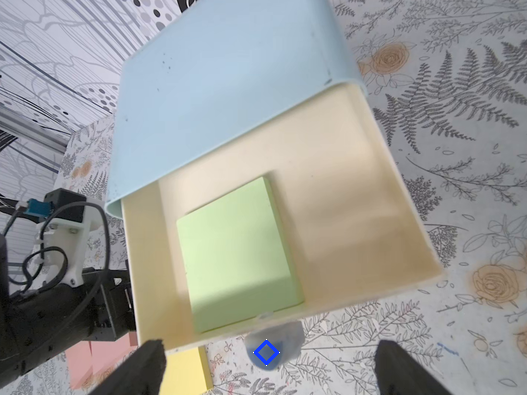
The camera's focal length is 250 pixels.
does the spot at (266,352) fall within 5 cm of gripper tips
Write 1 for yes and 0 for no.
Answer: 1
